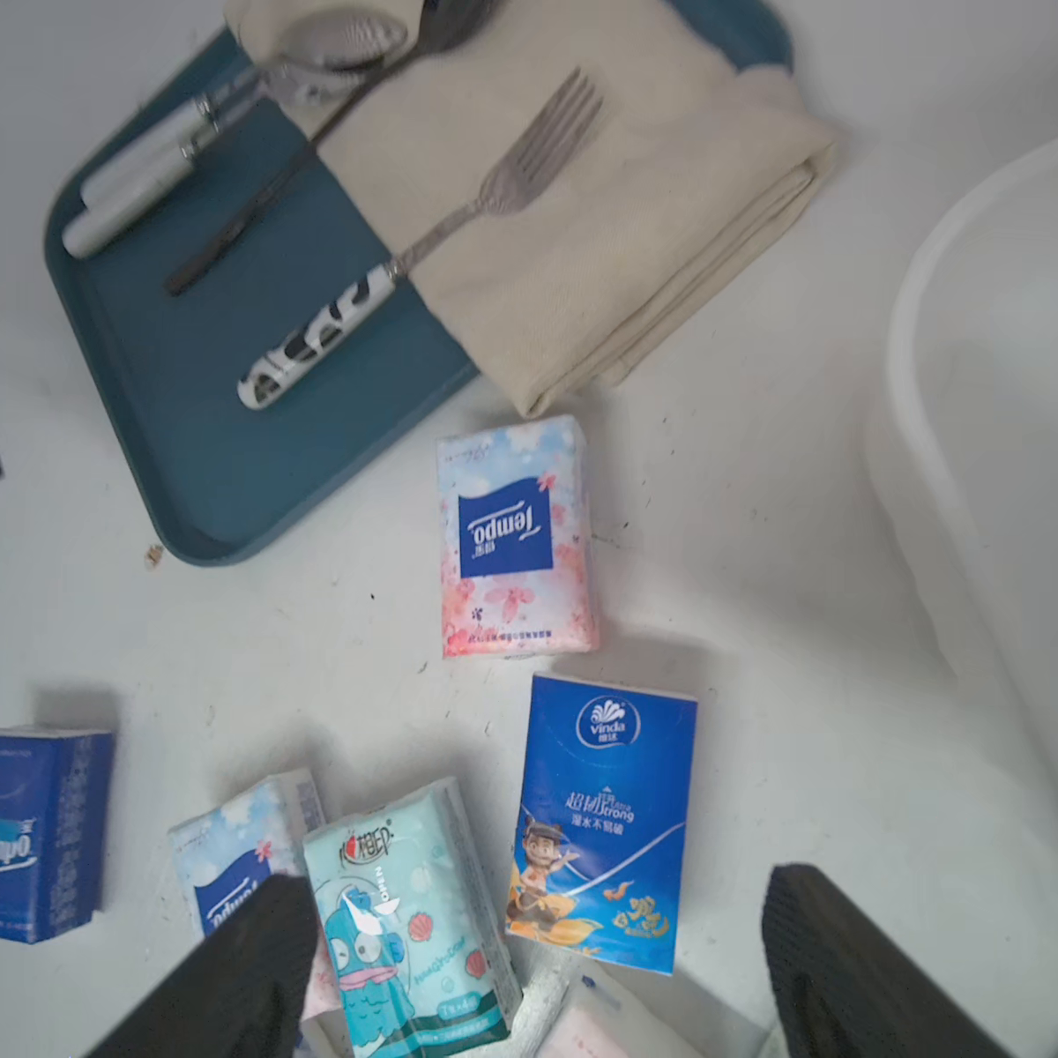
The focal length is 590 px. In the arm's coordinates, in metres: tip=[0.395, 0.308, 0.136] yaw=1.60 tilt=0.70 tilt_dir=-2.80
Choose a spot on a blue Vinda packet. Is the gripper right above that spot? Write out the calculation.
Blue Vinda packet: pixel (606, 825)
Going straight down, the gripper lands at: (581, 784)
Gap right in the picture ~ 0.007 m
Gap up in the picture ~ -0.011 m
Picture right, in the arm's axes = (cos(yaw), sin(yaw)) = (cos(1.60), sin(1.60)) = (-0.029, 1.000)
Picture up, in the arm's axes = (-sin(yaw), cos(yaw)) = (-1.000, -0.029)
Move = gap right * picture right + gap up * picture up = 0.007 * (-0.029, 1.000) + (-0.011) * (-1.000, -0.029) = (0.011, 0.007) m
New position = tip + move = (0.395, 0.308) + (0.011, 0.007) = (0.406, 0.315) m
Distance to move = sqrt(0.011**2 + 0.007**2) = 0.013 m
Lined up (within 0.02 m)? 0.013 < 0.02, so yes
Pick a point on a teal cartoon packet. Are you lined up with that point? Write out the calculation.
Teal cartoon packet: pixel (400, 917)
Going straight down, the gripper lands at: (581, 784)
Gap right in the picture ~ -0.058 m
Gap up in the picture ~ -0.040 m
Picture right, in the arm's axes = (cos(yaw), sin(yaw)) = (cos(1.60), sin(1.60)) = (-0.029, 1.000)
Picture up, in the arm's axes = (-sin(yaw), cos(yaw)) = (-1.000, -0.029)
Move = gap right * picture right + gap up * picture up = -0.058 * (-0.029, 1.000) + (-0.040) * (-1.000, -0.029) = (0.042, -0.057) m
New position = tip + move = (0.395, 0.308) + (0.042, -0.057) = (0.437, 0.251) m
Distance to move = sqrt(0.042**2 + (-0.057)**2) = 0.071 m
Lined up (within 0.02 m)? 0.071 >= 0.02, so no
